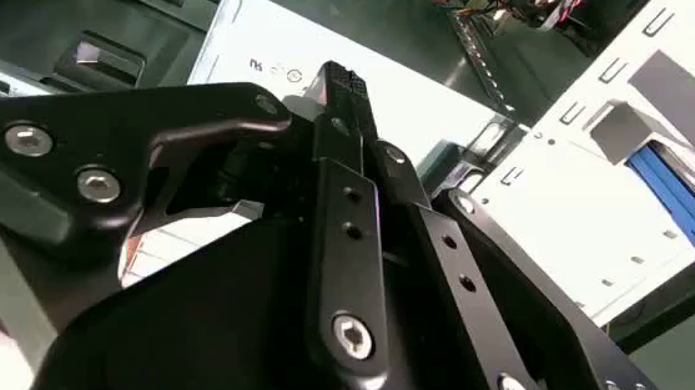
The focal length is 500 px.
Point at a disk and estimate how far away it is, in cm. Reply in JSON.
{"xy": [671, 192], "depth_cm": 32.5}
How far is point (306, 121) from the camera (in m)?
0.123
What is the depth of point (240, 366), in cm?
6.2
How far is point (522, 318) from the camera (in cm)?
9.6
